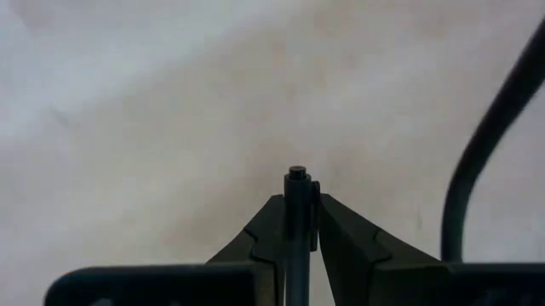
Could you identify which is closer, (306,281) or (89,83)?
(306,281)

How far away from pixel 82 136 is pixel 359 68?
14.5 cm

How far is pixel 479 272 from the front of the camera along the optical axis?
3.5cm

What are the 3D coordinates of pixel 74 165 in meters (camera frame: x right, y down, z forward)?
(-0.101, 0.005, 0.138)

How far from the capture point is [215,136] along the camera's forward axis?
141 mm

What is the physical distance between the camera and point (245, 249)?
0.065 metres

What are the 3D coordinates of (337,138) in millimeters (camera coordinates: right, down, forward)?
(33, -9, 144)

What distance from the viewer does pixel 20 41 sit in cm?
13.3

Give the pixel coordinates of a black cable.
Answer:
[490,135]

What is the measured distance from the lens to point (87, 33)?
135mm

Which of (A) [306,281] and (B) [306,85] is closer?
(A) [306,281]

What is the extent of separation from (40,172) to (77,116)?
0.034 meters

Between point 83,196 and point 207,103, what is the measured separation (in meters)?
0.079

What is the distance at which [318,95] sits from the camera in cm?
14.2

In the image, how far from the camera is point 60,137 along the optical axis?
0.448ft

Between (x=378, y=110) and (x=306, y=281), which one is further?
(x=378, y=110)

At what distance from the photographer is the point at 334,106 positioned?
0.143m

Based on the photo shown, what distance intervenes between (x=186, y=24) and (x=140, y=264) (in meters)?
0.126
